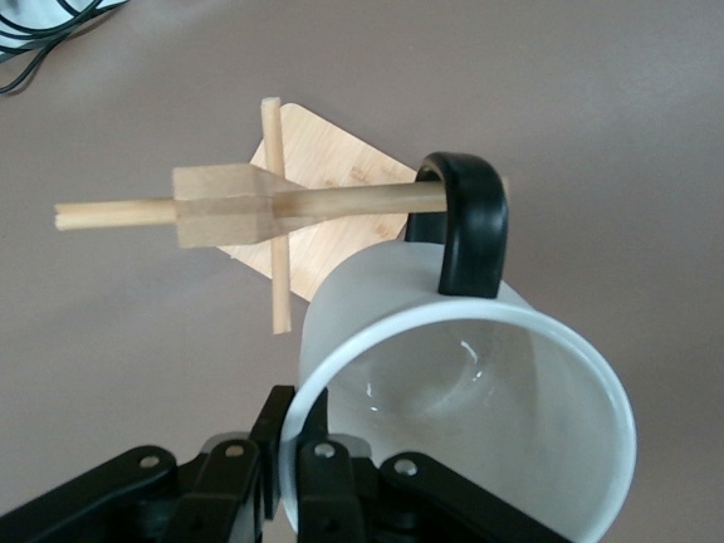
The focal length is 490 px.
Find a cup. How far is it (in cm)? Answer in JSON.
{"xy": [435, 361], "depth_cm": 20.4}
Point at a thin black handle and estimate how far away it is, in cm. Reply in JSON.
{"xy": [474, 225], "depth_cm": 12.3}
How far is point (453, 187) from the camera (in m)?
0.128
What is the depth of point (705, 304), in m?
0.465
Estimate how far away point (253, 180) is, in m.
0.150
